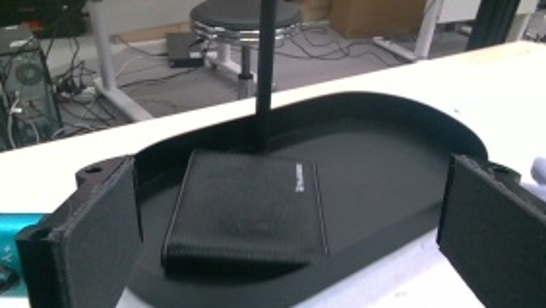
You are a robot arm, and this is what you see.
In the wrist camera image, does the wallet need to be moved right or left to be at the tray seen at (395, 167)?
Right
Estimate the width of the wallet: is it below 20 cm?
Yes
